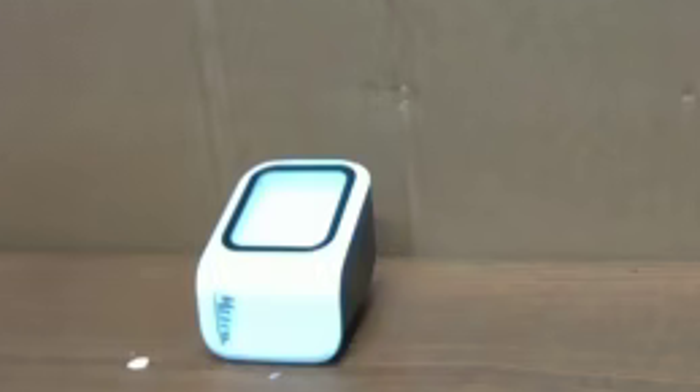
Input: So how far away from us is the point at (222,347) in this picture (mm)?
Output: around 535 mm
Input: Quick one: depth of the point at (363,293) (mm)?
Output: around 570 mm
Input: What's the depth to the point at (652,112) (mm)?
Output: around 584 mm
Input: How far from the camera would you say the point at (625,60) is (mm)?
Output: around 580 mm
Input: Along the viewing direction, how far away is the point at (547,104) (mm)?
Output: around 605 mm
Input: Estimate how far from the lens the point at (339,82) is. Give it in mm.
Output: around 645 mm
